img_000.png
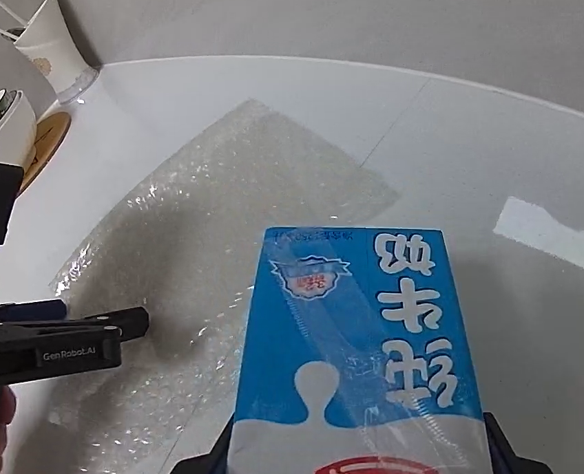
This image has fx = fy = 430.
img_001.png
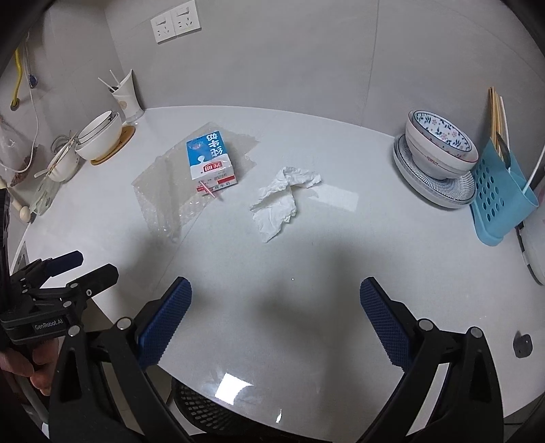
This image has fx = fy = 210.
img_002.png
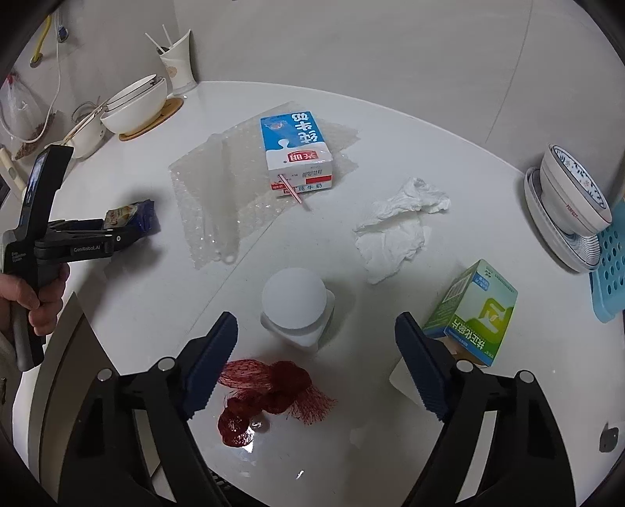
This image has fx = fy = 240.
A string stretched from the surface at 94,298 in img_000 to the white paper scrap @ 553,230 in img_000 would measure 30.8 cm.
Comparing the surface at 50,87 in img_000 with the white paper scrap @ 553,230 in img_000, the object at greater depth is the surface at 50,87 in img_000.
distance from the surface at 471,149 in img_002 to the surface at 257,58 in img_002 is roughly 47.3 cm
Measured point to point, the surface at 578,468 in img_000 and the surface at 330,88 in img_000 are 32.2 cm apart.
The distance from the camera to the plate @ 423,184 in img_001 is 26.3 cm.
